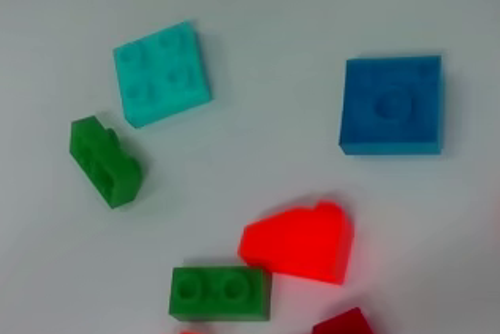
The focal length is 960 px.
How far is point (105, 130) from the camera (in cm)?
34.4
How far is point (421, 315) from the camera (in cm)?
29.2
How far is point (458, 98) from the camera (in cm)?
31.9
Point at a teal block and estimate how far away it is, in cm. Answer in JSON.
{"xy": [159, 73], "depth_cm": 35.2}
